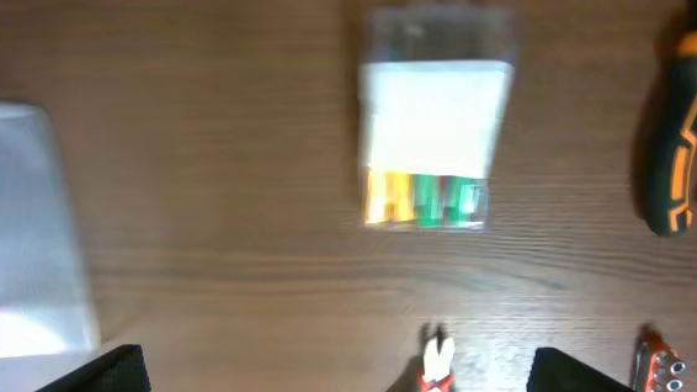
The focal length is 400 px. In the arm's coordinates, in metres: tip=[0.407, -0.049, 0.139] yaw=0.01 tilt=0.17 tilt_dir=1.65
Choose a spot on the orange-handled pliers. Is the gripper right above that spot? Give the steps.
Orange-handled pliers: pixel (437, 380)
Where the gripper would land: (338, 213)
Error right in the picture ≈ 0.067 m
Error up in the picture ≈ -0.112 m
Picture right, in the arm's axes = (cos(yaw), sin(yaw)) = (cos(0.01), sin(0.01)) = (1.000, 0.010)
Picture up, in the arm's axes = (-sin(yaw), cos(yaw)) = (-0.010, 1.000)
Move = error right × picture right + error up × picture up = 0.067 × (1.000, 0.010) + (-0.112) × (-0.010, 1.000) = (0.068, -0.111) m
Goal = tip + move = (0.407, -0.049) + (0.068, -0.111) = (0.475, -0.160) m
Distance to move = √(0.068² + (-0.111)²) = 0.130 m
Lined up (within 0.02 m)? 0.130 ≥ 0.02, so no
